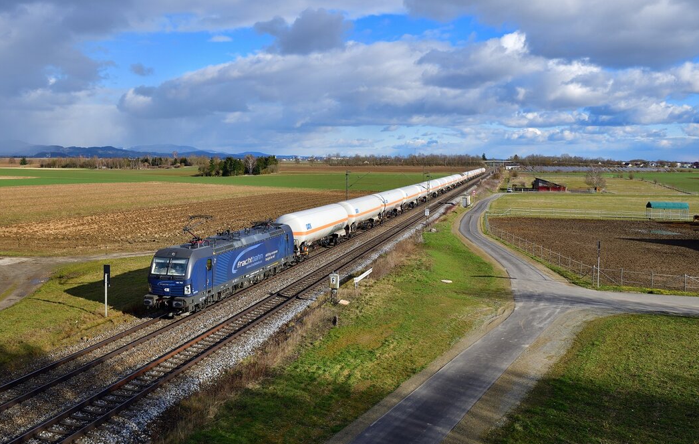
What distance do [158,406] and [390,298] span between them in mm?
15493

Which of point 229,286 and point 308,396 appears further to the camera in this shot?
point 229,286

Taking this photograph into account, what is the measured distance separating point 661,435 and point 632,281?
2553 cm

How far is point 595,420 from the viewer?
1512cm

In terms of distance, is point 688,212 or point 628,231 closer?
point 628,231

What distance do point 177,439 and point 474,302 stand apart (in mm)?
19440

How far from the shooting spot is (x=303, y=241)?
37.9m

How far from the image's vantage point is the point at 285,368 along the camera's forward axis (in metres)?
18.9

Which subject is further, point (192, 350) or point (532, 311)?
point (532, 311)

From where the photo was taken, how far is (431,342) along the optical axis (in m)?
22.0

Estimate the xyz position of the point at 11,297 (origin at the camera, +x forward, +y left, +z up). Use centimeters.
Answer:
(2891, 1986, -446)

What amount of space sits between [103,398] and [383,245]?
1260 inches

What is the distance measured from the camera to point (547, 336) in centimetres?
2302

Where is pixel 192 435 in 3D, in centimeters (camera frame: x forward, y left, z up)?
(1408, 447, -606)

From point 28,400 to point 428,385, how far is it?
525 inches

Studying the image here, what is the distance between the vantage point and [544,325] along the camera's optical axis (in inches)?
969

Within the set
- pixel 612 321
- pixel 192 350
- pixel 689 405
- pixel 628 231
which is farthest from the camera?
pixel 628 231

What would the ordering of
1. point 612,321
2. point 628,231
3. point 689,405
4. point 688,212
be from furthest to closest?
point 688,212 → point 628,231 → point 612,321 → point 689,405

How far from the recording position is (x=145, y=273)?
114 ft

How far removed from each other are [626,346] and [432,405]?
36.6 feet

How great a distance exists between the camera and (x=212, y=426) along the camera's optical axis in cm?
1460

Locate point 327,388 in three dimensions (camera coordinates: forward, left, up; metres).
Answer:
(17.28, 0.78, -5.78)

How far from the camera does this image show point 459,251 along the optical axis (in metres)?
46.4
